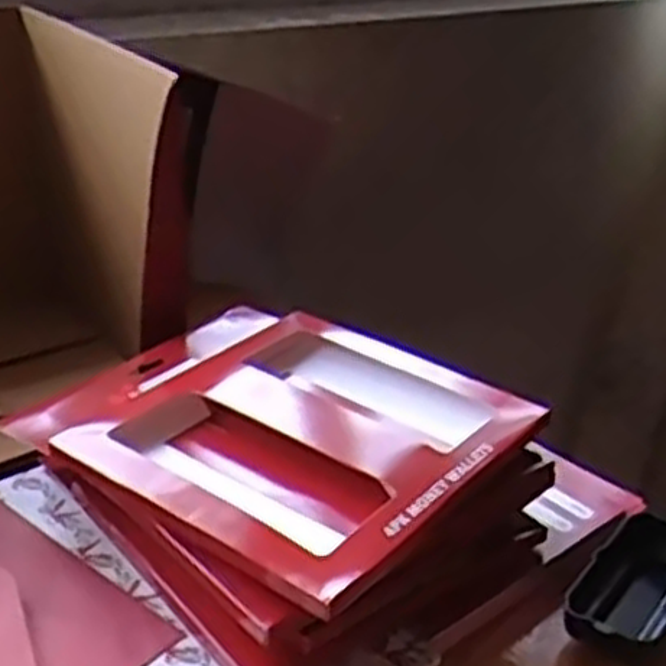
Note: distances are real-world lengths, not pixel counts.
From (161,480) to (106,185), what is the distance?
0.943 feet

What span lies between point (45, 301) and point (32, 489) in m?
0.270

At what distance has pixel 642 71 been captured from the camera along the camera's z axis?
4.309ft

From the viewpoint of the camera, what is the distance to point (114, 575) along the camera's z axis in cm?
53.7

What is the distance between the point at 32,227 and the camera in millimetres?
808

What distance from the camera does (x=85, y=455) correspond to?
0.507 m

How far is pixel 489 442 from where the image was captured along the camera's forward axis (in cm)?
53.5

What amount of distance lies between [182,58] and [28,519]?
455 mm

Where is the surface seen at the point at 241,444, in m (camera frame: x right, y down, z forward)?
(-0.048, 0.059, 0.542)

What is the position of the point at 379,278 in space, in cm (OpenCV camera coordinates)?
(7.2, -8.5, 157.2)

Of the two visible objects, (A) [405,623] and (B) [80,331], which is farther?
(B) [80,331]

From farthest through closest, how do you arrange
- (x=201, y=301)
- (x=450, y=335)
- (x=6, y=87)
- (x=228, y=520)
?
(x=450, y=335)
(x=201, y=301)
(x=6, y=87)
(x=228, y=520)

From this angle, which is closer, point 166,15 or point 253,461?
point 253,461

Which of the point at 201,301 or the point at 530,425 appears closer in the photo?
the point at 530,425

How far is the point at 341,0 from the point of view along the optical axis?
99.4cm

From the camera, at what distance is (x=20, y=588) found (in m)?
0.509

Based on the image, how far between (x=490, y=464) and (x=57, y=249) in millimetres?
434

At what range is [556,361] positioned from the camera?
62.19 inches

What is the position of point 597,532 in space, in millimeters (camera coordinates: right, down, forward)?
(157, 118, 592)

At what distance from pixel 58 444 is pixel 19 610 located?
8.4 centimetres

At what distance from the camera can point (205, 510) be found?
1.551 ft

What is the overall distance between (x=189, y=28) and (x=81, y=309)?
26.2 cm

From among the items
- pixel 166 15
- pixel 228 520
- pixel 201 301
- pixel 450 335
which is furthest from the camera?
pixel 450 335
